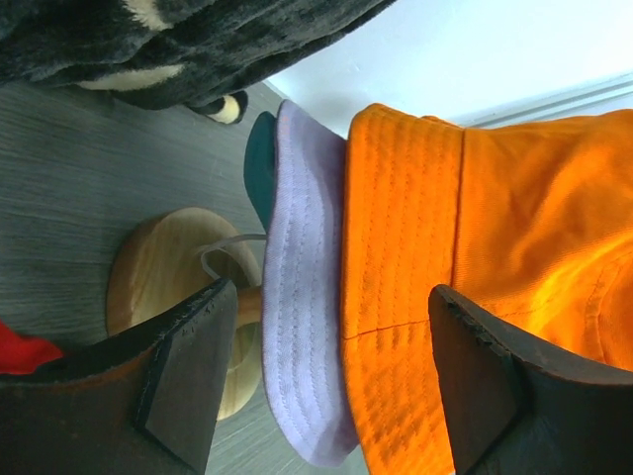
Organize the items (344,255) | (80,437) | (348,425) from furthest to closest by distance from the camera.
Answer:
1. (348,425)
2. (344,255)
3. (80,437)

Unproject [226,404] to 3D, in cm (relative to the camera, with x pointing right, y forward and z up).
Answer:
(-6.3, 30.3, -11.8)

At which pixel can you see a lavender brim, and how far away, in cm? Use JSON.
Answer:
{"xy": [298, 327], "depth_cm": 16.7}

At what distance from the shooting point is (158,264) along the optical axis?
10.74 inches

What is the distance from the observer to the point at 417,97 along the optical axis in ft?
2.282

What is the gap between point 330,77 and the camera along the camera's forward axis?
59.5cm

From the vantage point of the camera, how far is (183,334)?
98mm

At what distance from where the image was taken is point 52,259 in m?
0.234

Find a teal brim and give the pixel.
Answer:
(262, 163)

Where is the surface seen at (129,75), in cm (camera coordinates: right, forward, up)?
(-9.7, 22.6, 8.4)

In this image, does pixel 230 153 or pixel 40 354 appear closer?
pixel 40 354

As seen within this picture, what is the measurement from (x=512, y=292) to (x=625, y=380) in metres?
0.108

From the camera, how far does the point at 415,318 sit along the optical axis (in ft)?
0.566

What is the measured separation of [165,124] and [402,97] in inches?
17.76

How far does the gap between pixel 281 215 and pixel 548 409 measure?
0.378ft

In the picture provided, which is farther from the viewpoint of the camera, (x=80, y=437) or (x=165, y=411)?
(x=165, y=411)

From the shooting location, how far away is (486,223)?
6.68 inches

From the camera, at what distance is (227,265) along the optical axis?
13.10 inches

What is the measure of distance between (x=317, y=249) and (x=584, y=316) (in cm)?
12.6
